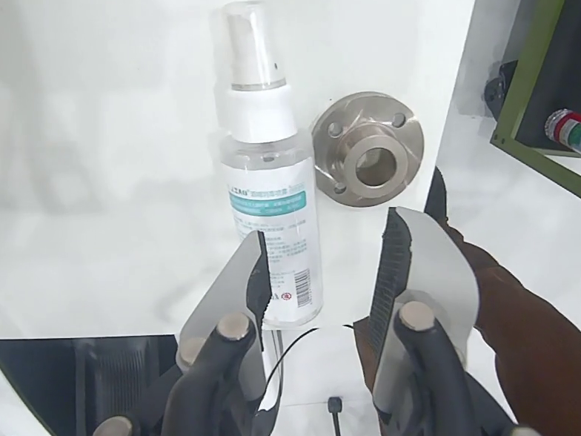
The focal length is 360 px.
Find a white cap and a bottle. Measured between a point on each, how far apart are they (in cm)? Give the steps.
White cap: at (255, 67), depth ≈ 13.1 cm
Bottle: at (264, 154), depth ≈ 14.1 cm
Gap across the image ≈ 3.1 cm
Depth gap = 14.1 - 13.1 = 1.0 cm
Total distance = √(gap across the image² + depth gap²) = √(3.1² + 1.0²) = 3.3 cm
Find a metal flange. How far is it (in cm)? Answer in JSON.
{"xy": [367, 140], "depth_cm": 15.2}
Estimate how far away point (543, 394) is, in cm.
44.3
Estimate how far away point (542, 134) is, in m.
0.718
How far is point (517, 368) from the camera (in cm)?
50.2
